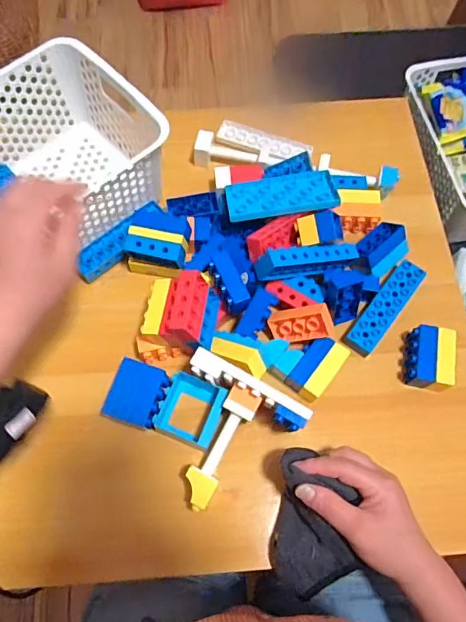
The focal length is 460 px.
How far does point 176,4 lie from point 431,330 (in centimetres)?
143.2

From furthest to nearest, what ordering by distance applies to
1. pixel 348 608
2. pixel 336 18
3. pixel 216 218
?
pixel 336 18
pixel 216 218
pixel 348 608

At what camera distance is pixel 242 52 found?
1540 millimetres

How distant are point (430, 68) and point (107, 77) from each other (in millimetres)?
598

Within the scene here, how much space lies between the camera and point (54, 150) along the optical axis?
2.054 ft

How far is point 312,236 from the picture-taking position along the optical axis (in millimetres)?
515

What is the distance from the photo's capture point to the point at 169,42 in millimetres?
1494

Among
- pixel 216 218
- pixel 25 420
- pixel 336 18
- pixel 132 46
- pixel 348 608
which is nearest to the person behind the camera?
pixel 25 420

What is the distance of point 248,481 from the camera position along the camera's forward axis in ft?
1.541

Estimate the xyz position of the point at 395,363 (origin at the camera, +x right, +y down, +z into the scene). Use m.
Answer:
(0.187, 0.062, 0.536)

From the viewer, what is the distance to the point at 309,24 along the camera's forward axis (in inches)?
64.15

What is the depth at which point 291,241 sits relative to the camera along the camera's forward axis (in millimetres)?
536

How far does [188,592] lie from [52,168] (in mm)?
546

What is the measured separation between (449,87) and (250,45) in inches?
37.74

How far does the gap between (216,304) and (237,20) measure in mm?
1441

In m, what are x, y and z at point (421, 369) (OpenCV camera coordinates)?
(0.204, 0.065, 0.501)

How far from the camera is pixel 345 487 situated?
0.414 metres

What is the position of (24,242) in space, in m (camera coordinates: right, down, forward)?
(-0.162, -0.052, 0.348)

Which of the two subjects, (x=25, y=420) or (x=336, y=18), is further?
(x=336, y=18)

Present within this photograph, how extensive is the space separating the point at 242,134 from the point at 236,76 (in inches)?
38.31

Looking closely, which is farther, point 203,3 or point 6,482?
point 203,3

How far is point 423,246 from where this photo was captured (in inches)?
24.12
